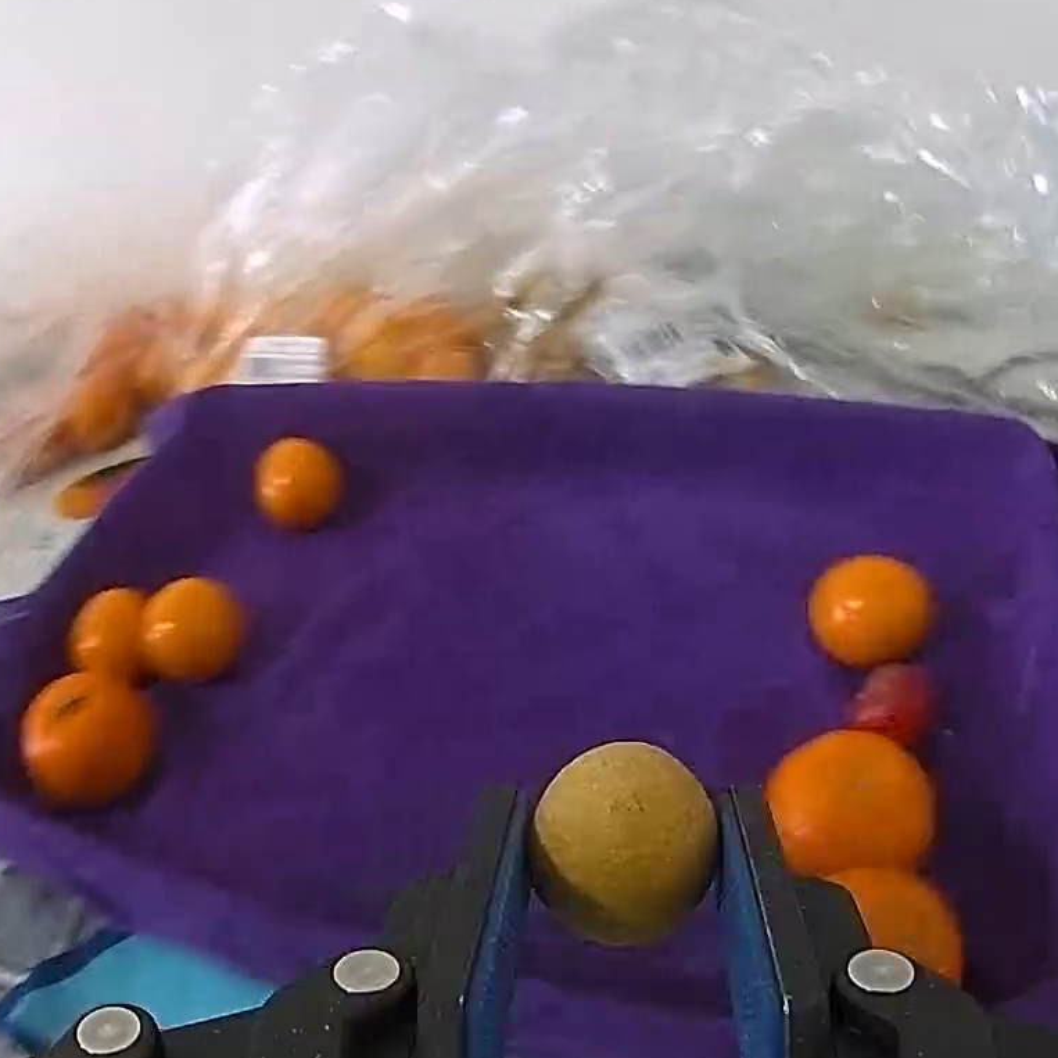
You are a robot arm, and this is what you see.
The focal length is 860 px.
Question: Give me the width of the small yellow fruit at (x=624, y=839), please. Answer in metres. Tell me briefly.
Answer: Just about 0.026m.

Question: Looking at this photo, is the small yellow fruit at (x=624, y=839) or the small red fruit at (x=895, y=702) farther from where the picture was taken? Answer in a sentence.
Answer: I think the small red fruit.

